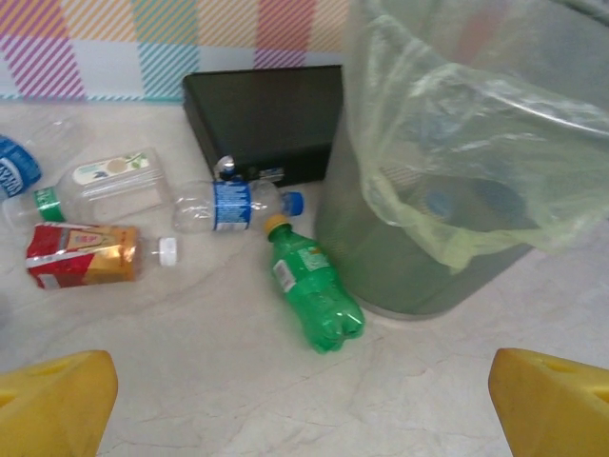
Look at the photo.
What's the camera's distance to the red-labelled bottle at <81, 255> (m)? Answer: 0.343 m, roughly.
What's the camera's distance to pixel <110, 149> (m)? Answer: 0.507 m, roughly.
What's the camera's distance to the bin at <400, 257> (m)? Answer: 0.333 m, roughly.
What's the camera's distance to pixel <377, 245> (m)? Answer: 0.342 m, roughly.
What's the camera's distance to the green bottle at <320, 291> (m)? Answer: 0.371 m, roughly.
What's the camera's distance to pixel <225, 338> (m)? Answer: 0.375 m, roughly.
